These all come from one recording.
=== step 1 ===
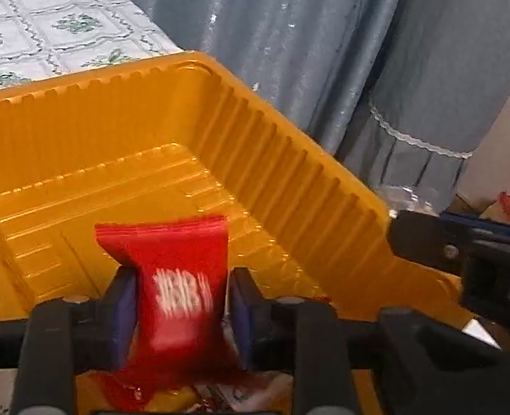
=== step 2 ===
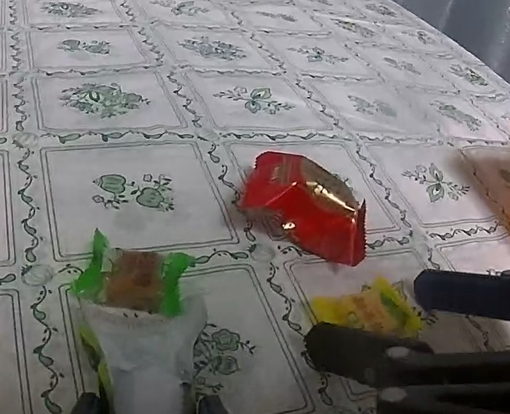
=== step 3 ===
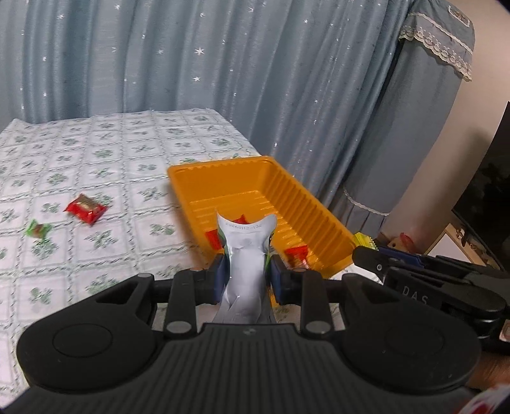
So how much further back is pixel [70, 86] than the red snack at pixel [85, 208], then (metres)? 0.267
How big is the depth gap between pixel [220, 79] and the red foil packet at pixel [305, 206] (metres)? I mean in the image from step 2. 0.126
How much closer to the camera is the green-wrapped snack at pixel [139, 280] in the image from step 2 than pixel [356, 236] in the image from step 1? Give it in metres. 0.106
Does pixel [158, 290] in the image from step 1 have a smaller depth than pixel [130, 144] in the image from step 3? Yes.
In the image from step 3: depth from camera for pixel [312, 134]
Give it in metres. 1.280
